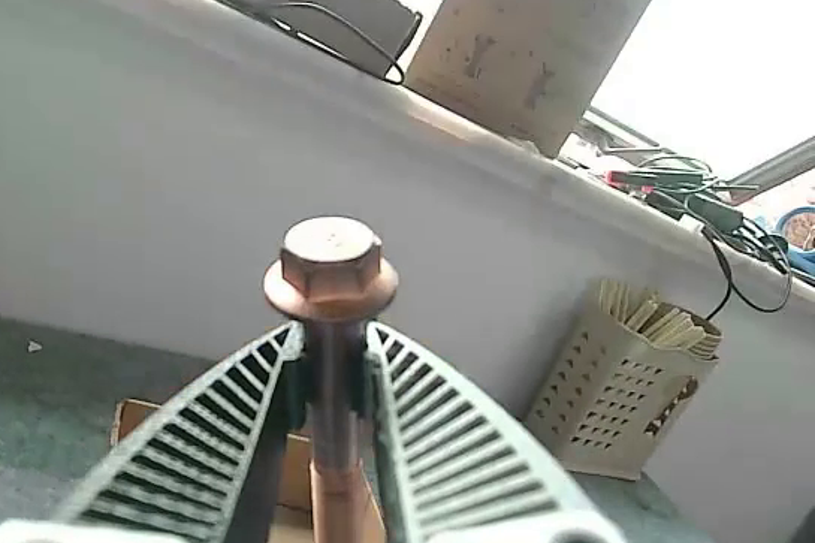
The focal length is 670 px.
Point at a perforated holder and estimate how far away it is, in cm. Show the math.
Location: (621, 377)
Endpoints: (576, 470), (646, 341)
Apparent span = √((646 − 576)² + (470 − 341)²) = 147 px
Real span ≈ 15.3 cm
Depth = focal length × real span ÷ apparent span = 670 × 15.3 ÷ 147 = 69.7 cm
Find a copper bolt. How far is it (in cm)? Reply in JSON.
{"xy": [329, 332], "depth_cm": 11.8}
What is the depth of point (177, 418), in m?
0.104
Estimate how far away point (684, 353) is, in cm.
67.2
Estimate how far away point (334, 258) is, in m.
0.113
